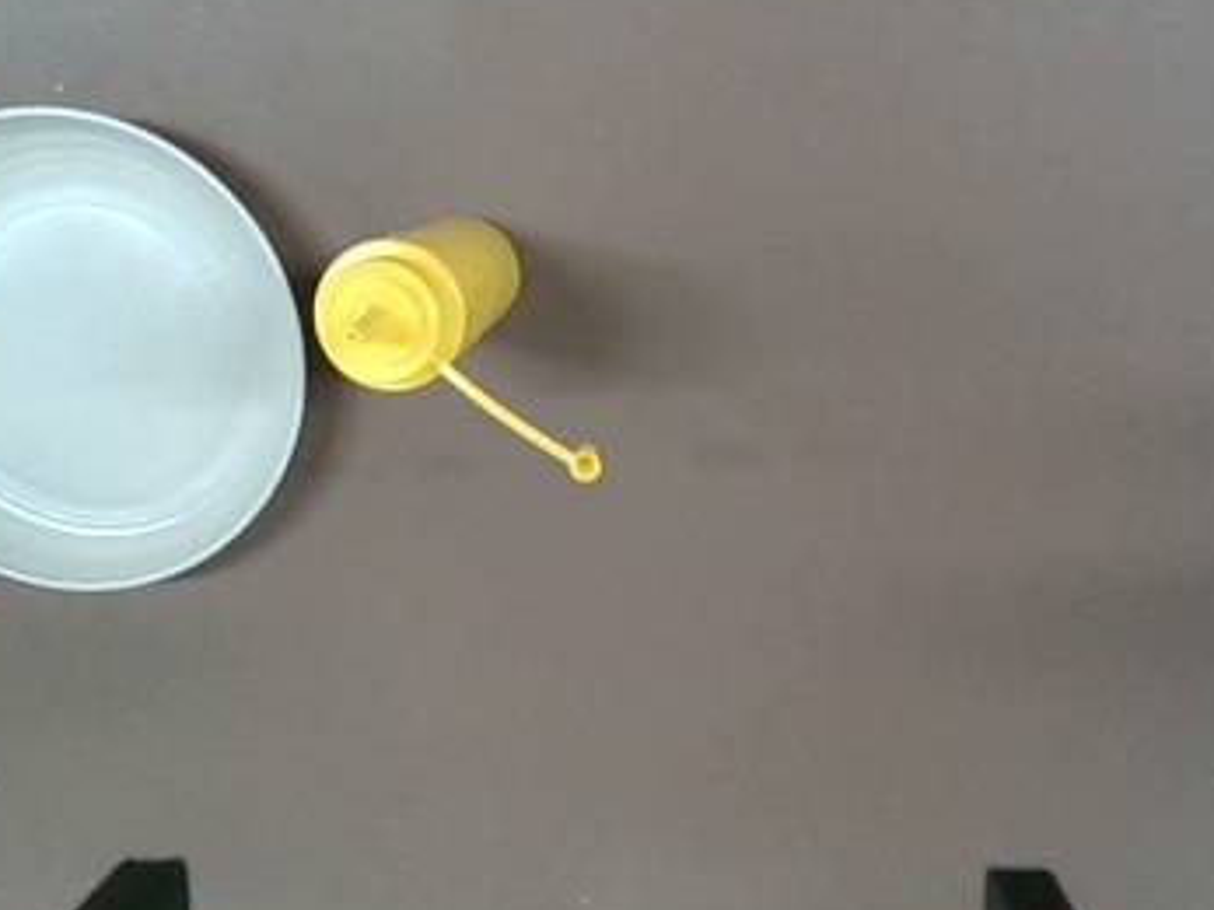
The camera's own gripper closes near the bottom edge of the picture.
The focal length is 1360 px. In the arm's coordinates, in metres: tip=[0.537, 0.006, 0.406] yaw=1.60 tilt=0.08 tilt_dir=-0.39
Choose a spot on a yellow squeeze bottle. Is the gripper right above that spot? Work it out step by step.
Yellow squeeze bottle: pixel (404, 302)
Going straight down, the gripper lands at: (681, 367)
Offset right in the picture ≈ -0.080 m
Offset up in the picture ≈ 0.044 m
Picture right, in the arm's axes = (cos(yaw), sin(yaw)) = (cos(1.60), sin(1.60)) = (-0.029, 1.000)
Picture up, in the arm's axes = (-sin(yaw), cos(yaw)) = (-1.000, -0.029)
Move = offset right * picture right + offset up * picture up = -0.080 * (-0.029, 1.000) + 0.044 * (-1.000, -0.029) = (-0.042, -0.081) m
Goal = tip + move = (0.537, 0.006) + (-0.042, -0.081) = (0.495, -0.075) m
Distance to move = sqrt((-0.042)^2 + (-0.081)^2) = 0.091 m
Lined up (within 0.02 m)? 0.091 >= 0.02, so no
